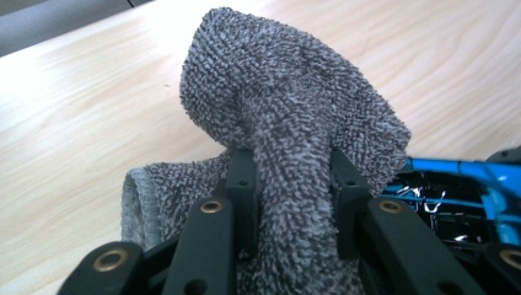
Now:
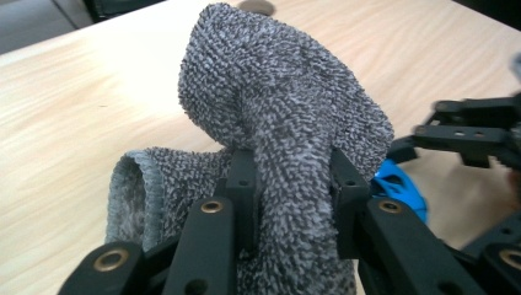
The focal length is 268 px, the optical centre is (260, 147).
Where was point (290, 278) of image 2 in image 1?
moved
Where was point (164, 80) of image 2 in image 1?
hidden
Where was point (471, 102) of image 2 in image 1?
out of view
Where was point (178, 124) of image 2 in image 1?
hidden
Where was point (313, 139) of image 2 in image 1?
moved
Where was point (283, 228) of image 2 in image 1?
moved
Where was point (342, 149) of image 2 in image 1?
moved
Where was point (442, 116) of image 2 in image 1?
moved
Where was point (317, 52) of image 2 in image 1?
moved
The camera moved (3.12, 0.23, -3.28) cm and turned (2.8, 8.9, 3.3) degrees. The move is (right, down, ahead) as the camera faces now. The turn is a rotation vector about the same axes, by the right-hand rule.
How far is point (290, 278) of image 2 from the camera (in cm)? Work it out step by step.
In image 1: it moved, so can't triangulate
Depth ≈ 6.7 cm
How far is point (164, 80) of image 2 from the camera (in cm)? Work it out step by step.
In image 1: hidden, so can't triangulate
Depth ≈ 26.9 cm
